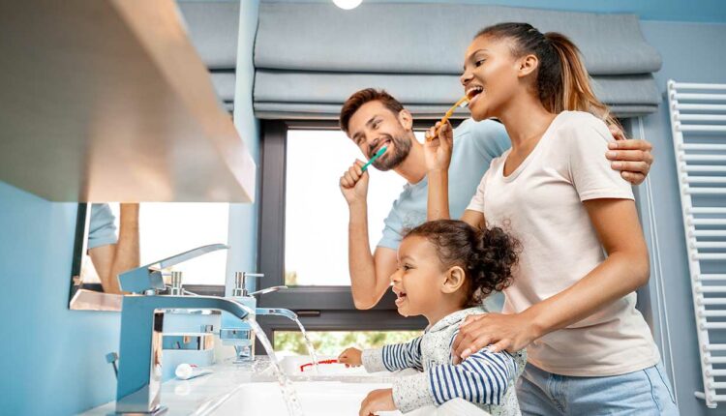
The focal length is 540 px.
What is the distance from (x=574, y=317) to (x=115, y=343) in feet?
2.57

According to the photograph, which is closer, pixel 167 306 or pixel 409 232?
pixel 167 306

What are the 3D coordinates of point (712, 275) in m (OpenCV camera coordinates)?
(1.44, 0.28, 2.22)

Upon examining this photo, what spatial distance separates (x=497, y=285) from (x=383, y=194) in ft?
4.60

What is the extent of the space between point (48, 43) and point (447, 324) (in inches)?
34.7

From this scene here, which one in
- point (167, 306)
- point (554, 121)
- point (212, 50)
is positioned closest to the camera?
point (167, 306)

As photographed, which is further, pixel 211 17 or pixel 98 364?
pixel 211 17

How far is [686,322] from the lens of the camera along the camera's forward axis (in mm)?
2262

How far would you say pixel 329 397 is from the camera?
3.66ft

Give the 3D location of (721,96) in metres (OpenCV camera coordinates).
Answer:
(1.58, -0.49, 2.38)

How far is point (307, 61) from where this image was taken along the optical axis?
87.3 inches

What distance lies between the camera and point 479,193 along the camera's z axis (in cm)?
130

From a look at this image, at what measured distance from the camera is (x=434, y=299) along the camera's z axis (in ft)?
3.72

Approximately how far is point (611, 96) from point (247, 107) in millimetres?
1514

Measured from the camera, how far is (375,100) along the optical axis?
1.97 metres

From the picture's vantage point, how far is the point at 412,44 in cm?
228

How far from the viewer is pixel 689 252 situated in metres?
2.24

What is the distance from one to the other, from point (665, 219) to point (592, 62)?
0.75 meters

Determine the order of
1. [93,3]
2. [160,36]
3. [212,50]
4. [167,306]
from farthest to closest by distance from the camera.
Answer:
[212,50] → [167,306] → [160,36] → [93,3]

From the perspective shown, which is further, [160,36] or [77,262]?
[77,262]

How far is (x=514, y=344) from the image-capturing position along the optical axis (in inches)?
32.5

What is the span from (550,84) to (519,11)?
4.36ft

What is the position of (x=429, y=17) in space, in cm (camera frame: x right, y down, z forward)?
(29, -83, 234)
